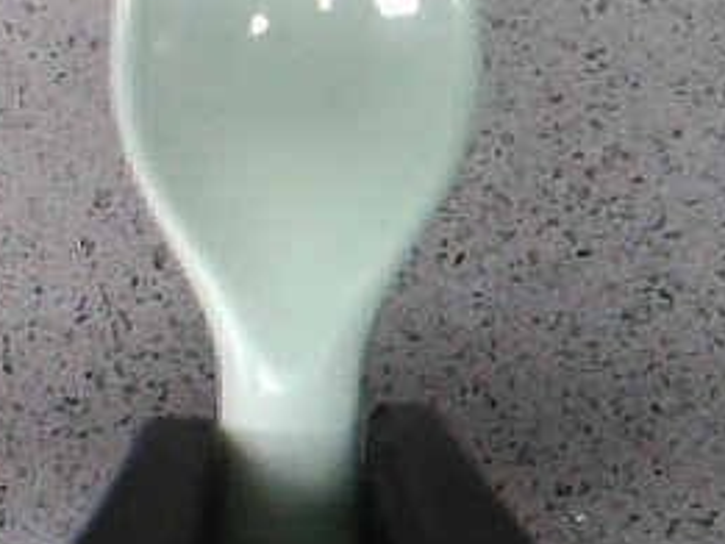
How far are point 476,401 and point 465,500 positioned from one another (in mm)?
182

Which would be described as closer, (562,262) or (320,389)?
(320,389)

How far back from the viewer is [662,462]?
0.280 metres

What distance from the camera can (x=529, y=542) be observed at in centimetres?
9.6

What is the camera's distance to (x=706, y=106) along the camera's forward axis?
0.292m

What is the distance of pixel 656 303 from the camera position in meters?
0.285

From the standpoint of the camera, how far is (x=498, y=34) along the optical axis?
0.971 feet

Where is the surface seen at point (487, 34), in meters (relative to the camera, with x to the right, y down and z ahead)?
(0.027, -0.051, 0.296)

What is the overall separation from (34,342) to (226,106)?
168 millimetres

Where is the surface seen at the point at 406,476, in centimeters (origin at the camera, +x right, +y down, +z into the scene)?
(0.3, 1.5, 10.4)

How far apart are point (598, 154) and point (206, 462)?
0.650 feet

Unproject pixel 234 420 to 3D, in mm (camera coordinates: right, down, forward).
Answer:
(-11, 13, 118)

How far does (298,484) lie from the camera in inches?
4.58

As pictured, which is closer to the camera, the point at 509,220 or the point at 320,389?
the point at 320,389

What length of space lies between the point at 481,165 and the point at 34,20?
10.4 centimetres

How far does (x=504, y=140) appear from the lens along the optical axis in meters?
0.292

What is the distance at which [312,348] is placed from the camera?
0.120 meters

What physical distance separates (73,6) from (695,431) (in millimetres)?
159

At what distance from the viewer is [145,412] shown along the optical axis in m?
0.284

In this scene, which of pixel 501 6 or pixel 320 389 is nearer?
pixel 320 389

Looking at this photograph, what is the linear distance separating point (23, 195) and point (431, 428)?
0.198m
